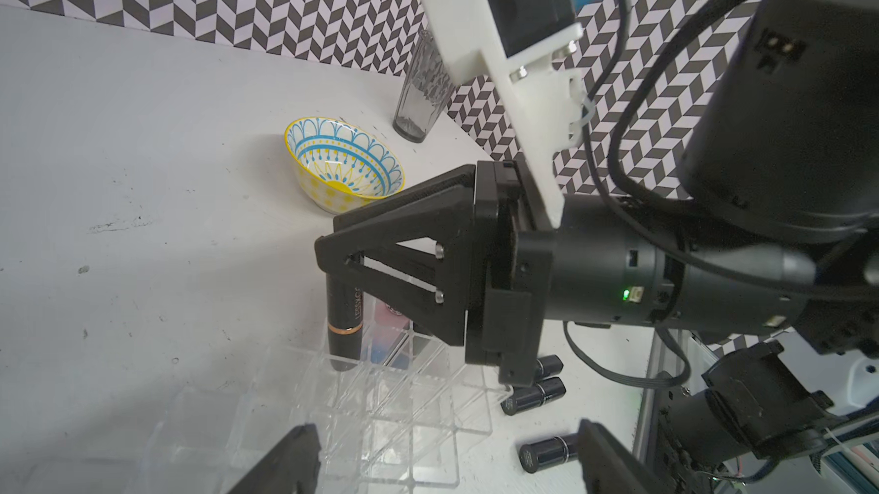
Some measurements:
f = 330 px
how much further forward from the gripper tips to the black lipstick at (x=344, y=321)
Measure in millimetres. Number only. 85
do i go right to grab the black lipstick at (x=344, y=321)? No.
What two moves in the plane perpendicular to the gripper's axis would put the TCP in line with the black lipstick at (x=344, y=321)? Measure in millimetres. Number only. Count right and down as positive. -50, 32
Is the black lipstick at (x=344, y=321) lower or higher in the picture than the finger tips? Higher.
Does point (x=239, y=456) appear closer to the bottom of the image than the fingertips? Yes.
